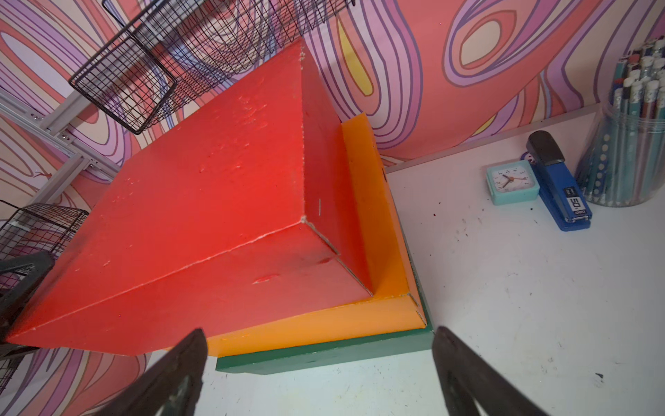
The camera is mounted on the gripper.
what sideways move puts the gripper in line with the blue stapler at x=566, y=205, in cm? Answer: 35.9 centimeters right
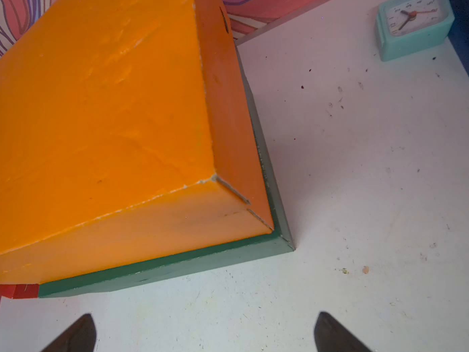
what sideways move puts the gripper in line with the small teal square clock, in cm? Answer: 24.6 centimeters right
